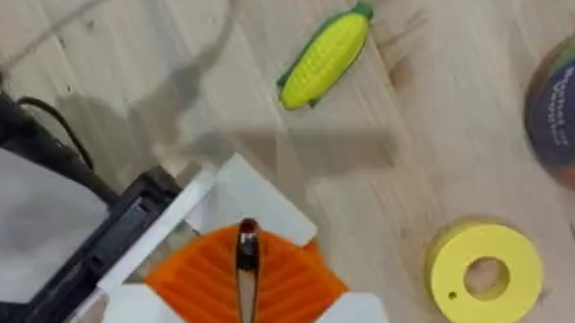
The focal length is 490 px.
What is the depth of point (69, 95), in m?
0.402
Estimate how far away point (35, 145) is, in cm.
22.8
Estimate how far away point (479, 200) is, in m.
0.400
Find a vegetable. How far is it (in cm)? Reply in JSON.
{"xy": [325, 56], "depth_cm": 36.0}
